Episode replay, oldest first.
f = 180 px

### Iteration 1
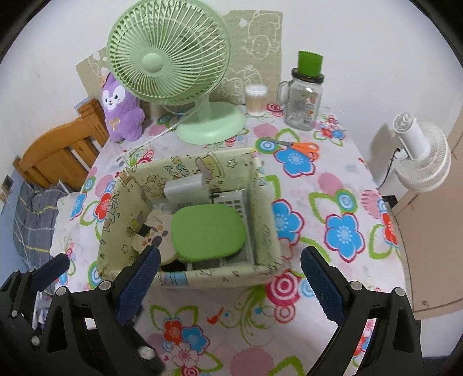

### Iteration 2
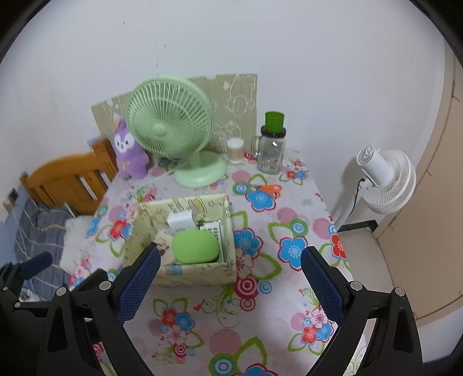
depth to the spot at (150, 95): 29.2 centimeters
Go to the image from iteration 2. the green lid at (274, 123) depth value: 42.7 centimeters
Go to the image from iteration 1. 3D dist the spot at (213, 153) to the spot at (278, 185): 13.8 centimeters
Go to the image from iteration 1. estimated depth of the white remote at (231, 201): 26.1 centimeters
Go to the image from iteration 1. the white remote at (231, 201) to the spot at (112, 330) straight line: 22.9 centimeters
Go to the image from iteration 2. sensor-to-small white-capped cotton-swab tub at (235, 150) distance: 55.3 centimeters
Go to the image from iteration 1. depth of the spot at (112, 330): 4.2 centimeters
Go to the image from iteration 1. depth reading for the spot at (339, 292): 6.3 centimeters
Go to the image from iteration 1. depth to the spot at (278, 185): 30.4 centimeters
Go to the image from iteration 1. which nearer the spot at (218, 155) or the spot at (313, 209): The spot at (218, 155)
